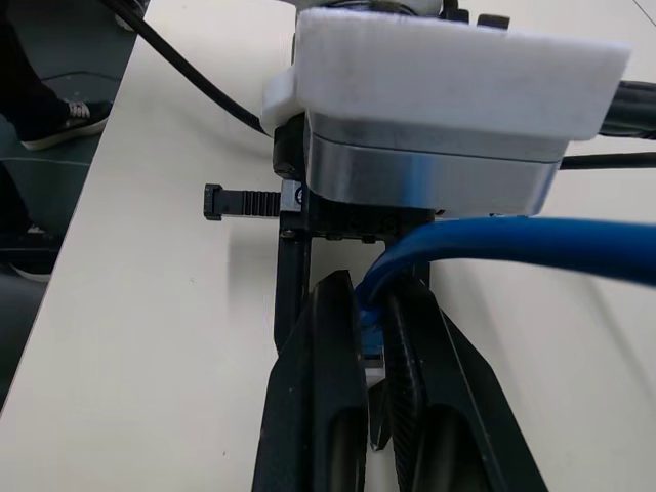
(1) What depth would a depth sensor at the camera report for the spot at 319,126? Round it. Write numbers in words.
Solution: Seven centimetres
(2) the camera and the spot at 466,372 more than 16 centimetres apart? Answer yes or no.
Solution: No
(3) From the camera, how far is the spot at 499,399? Round it. Write numbers in words.
Solution: Six centimetres
(4) Does the gap between the lens and the spot at 491,291 exceed 39 centimetres? Answer yes or no.
Solution: No
(5) How far do you reckon the spot at 491,291 is from the spot at 62,318? Round it. Write numbers in words.
Solution: Eighteen centimetres
